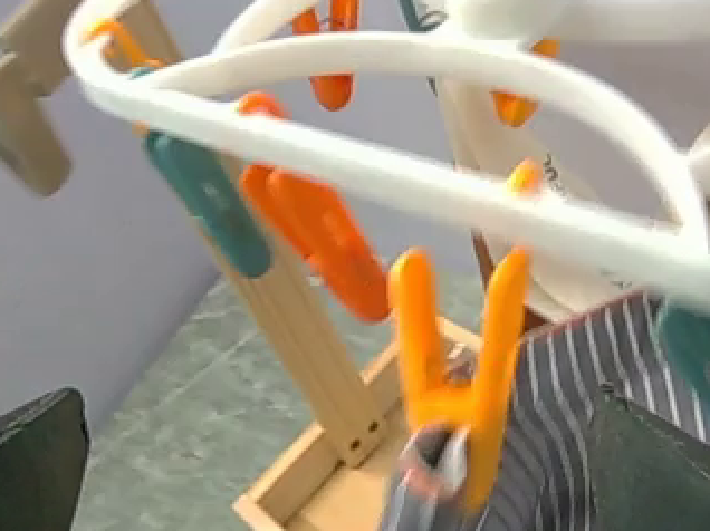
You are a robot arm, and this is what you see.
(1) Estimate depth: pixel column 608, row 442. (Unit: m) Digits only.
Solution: 0.136
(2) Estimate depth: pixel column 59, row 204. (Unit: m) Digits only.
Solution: 0.868
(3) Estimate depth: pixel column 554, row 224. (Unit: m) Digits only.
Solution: 0.182
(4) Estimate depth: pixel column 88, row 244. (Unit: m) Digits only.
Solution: 0.897
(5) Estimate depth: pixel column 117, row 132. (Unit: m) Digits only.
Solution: 0.906
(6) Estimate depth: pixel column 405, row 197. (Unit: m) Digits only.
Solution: 0.203
